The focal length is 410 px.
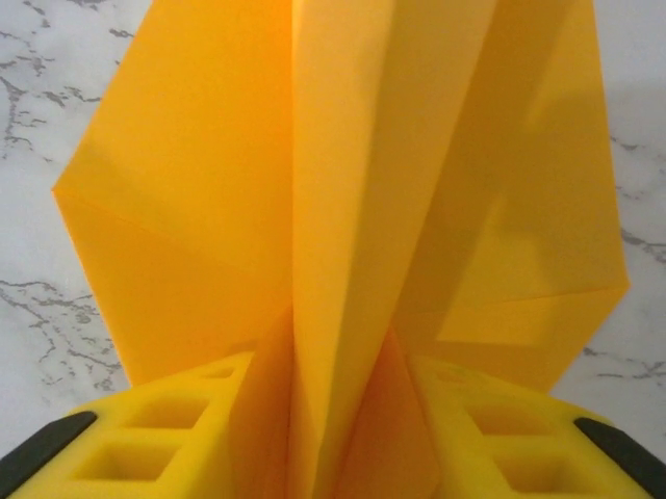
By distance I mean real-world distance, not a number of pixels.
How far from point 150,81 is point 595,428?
111 mm

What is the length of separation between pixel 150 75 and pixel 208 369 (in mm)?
69

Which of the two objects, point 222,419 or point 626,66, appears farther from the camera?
point 626,66

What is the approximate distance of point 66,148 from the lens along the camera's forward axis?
9.8 cm

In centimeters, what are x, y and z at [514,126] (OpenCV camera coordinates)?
(4.1, -2.7, 9.0)

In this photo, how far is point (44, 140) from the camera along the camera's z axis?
0.322 ft

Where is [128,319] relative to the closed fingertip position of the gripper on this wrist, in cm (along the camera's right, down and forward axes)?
(-4.9, -1.3, 0.1)

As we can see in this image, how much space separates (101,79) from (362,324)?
0.282 ft

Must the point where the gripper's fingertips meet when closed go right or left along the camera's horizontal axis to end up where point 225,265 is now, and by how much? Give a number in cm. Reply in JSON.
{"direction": "left", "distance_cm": 2.6}

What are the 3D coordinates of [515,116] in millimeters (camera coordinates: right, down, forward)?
(41, -29, 90)

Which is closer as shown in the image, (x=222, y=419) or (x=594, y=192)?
(x=222, y=419)

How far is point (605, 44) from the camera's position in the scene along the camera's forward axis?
90mm

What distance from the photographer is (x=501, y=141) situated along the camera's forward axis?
90 mm

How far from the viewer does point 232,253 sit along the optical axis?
0.311 feet

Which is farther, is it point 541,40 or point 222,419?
point 541,40

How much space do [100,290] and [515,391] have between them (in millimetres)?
92

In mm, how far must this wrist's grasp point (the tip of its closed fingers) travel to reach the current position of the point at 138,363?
47

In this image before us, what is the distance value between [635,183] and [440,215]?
44mm

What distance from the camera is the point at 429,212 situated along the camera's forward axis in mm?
92

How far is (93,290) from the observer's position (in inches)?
3.84

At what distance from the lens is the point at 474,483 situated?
5.0 cm

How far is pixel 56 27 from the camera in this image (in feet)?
0.320

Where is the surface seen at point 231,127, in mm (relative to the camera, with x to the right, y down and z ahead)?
(-23, -28, 94)
